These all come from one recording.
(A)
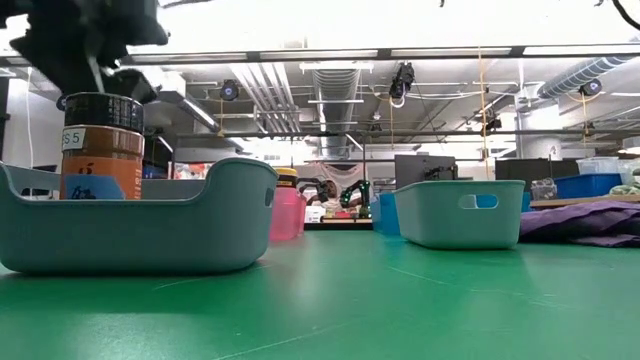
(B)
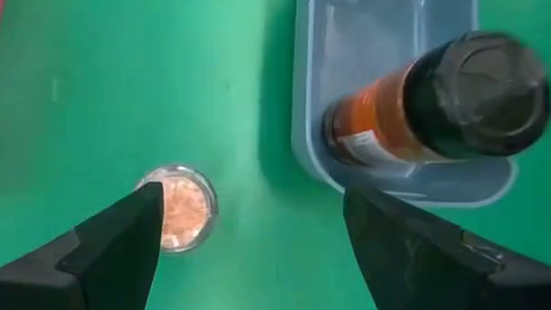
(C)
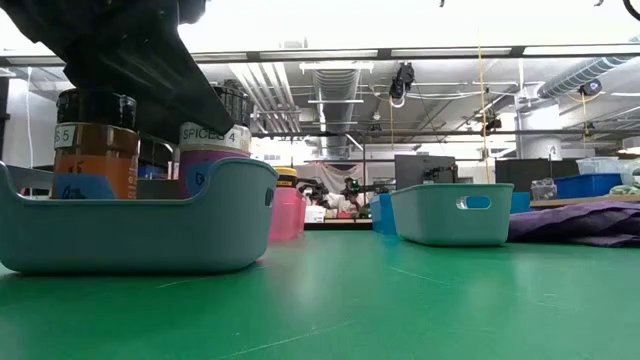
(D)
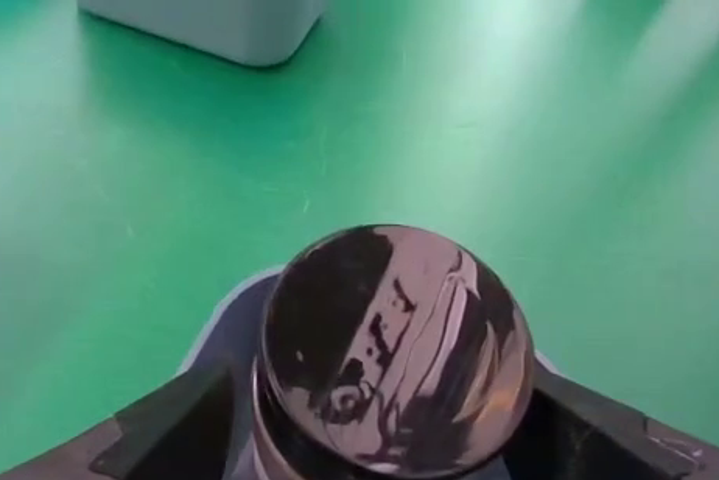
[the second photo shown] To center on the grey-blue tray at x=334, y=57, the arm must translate right.
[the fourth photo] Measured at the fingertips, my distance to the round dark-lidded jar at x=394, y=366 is 3.5 centimetres.
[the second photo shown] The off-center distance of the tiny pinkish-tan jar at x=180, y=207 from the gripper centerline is 2.8 centimetres left.
